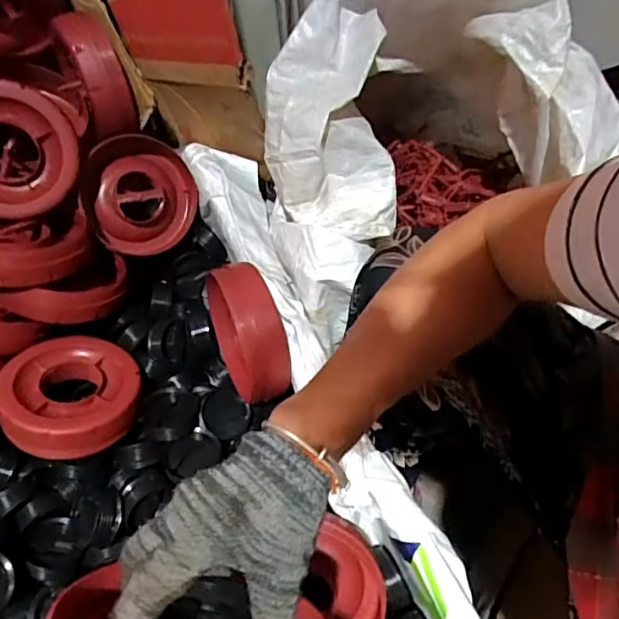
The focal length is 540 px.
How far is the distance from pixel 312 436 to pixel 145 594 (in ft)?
0.392

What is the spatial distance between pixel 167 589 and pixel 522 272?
26.9cm

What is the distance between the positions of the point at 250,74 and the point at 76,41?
0.717 feet

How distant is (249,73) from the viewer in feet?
2.286

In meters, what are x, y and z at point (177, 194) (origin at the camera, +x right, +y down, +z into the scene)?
(-0.202, -0.175, 0.832)

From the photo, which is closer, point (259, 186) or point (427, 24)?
point (427, 24)

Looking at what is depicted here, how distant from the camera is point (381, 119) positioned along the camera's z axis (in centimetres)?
93.2

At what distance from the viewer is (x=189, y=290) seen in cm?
85.5

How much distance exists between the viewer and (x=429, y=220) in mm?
754

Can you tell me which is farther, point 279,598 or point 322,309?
point 322,309

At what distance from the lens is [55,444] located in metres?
0.600

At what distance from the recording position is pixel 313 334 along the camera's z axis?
0.597 metres

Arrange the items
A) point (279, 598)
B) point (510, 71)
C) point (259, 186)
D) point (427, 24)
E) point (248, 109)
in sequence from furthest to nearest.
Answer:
point (259, 186)
point (248, 109)
point (427, 24)
point (510, 71)
point (279, 598)

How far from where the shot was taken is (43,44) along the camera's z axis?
2.621ft

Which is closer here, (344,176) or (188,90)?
(344,176)

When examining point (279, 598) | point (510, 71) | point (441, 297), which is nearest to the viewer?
point (279, 598)

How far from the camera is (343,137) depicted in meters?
0.605

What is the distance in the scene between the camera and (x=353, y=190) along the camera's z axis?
611mm

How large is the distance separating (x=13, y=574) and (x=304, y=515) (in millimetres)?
439

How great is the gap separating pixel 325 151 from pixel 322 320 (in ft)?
0.622

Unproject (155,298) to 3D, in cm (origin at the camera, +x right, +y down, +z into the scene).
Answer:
(-24.1, -1.8, 85.0)

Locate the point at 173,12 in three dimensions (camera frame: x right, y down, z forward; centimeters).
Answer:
(-16.5, -36.2, 66.6)

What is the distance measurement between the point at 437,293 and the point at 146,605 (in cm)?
24.2
